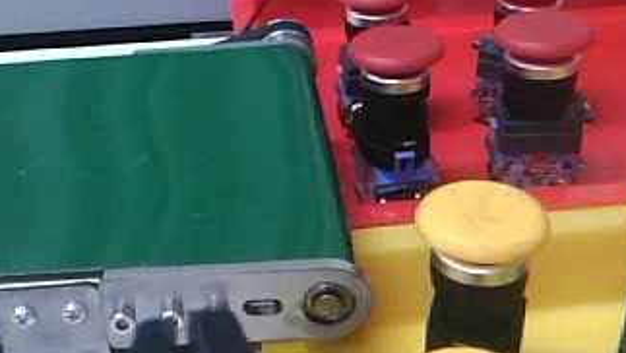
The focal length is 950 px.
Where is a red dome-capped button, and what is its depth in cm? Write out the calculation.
Location: (384, 49)
Endpoints: (351, 51), (442, 51)
Size in pixels = 442 - 351 = 91 px
Actual size: about 3.6 cm
Depth = focal length * actual size / size in pixels = 950 * 3.6 / 91 = 37.6 cm
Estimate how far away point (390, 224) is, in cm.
36.2
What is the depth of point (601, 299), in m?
0.354
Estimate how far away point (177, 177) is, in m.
0.331
